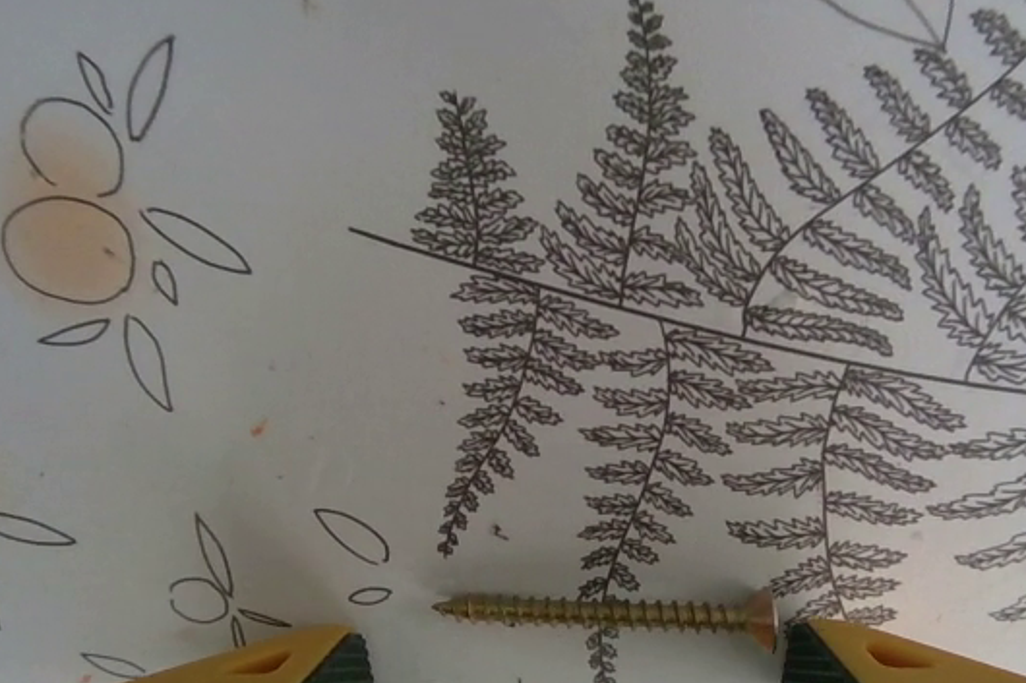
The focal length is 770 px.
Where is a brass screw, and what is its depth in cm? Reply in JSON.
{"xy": [608, 612], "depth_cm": 9.1}
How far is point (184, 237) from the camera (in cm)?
7.5
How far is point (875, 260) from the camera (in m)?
0.077
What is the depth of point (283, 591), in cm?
8.9
